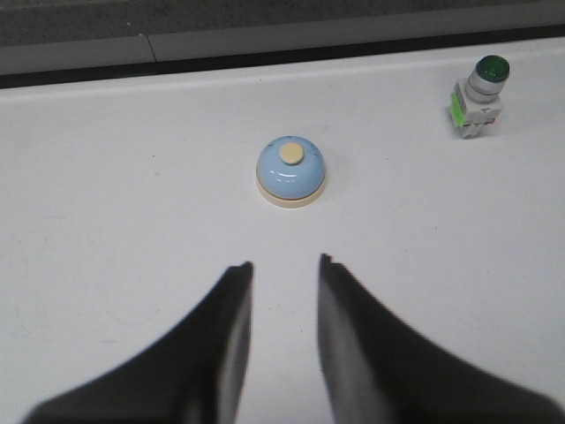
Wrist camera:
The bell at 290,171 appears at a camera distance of 361 millimeters.
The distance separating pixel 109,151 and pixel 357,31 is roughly 268 millimeters.
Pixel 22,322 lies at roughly 336 millimeters from the camera.
